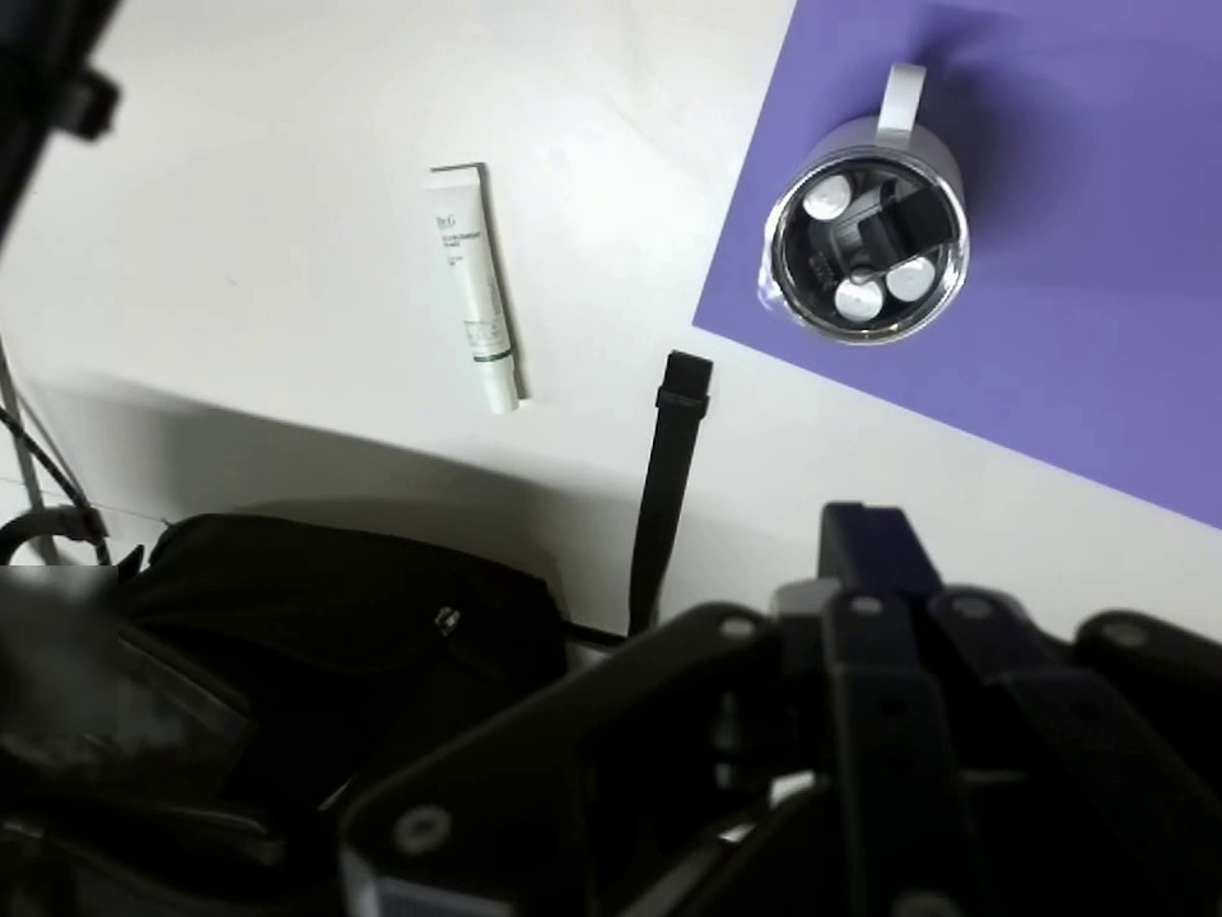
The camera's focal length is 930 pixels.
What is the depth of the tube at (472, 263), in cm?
53.4
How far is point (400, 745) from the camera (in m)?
0.49
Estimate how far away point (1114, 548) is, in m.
0.54
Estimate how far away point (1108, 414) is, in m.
0.51
